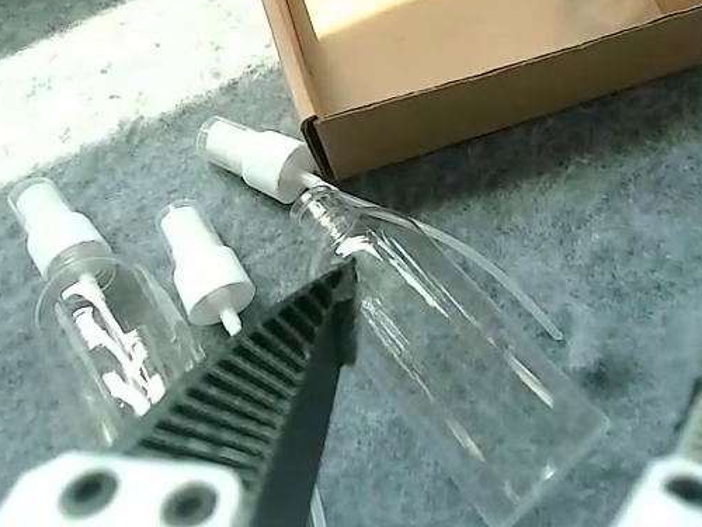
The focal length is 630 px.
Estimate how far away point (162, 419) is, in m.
0.09
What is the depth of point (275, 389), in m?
0.10
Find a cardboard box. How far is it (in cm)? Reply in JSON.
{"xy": [433, 24], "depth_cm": 26.1}
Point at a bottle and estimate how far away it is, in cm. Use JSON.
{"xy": [504, 420], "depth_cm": 19.2}
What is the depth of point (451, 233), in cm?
22.1
